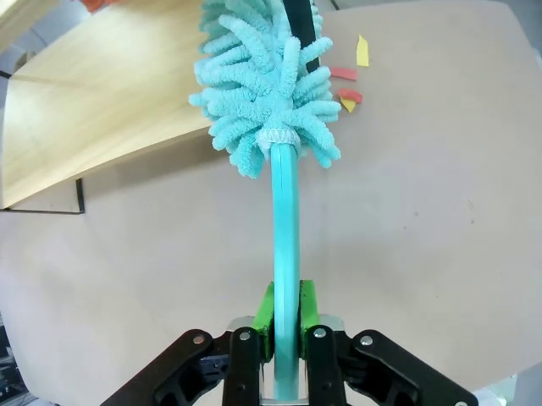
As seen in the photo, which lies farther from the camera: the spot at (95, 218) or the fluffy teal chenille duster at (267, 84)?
The spot at (95, 218).
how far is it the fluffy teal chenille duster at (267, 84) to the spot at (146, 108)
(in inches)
7.0 inches.
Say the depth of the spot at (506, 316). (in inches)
11.7 inches.
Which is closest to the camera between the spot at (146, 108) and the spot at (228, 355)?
The spot at (228, 355).
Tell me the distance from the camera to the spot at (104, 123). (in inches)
11.2 inches.
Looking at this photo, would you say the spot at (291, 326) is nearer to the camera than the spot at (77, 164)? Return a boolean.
True
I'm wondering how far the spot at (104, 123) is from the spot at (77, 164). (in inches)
2.2 inches.
